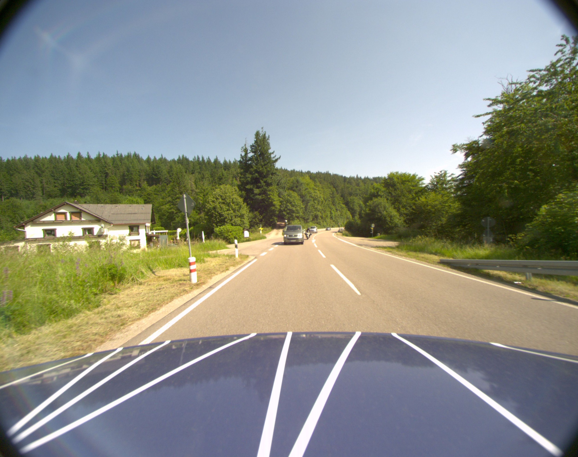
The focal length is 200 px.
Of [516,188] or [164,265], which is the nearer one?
[164,265]

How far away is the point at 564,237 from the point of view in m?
6.69

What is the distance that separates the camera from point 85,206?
121 ft

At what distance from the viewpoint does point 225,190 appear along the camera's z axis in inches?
1757

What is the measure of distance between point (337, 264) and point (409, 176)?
5113 centimetres

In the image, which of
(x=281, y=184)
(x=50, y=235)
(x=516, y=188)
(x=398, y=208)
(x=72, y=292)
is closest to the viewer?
(x=72, y=292)

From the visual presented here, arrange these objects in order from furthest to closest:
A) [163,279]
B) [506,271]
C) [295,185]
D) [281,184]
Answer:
1. [295,185]
2. [281,184]
3. [163,279]
4. [506,271]

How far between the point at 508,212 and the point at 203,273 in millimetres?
22606

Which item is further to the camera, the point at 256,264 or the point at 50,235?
the point at 50,235

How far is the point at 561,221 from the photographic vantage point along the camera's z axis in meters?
6.76

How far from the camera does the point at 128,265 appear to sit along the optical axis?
6587 millimetres

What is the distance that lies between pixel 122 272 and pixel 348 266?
7965 millimetres

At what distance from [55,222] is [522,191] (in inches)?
2226

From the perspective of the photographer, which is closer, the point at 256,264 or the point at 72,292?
the point at 72,292

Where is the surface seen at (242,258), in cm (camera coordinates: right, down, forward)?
(-275, 158, 1168)

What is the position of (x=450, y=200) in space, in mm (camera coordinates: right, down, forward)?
(32336, -6167, 41052)

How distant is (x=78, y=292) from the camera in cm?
480

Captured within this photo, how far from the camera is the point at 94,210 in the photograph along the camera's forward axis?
120 feet

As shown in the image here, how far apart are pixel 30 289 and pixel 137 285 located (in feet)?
7.97

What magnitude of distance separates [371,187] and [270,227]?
32.1 m

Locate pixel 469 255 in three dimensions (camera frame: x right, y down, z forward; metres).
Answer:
(7.80, 1.07, 8.80)

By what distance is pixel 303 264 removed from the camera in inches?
364

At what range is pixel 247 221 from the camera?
48.3 metres
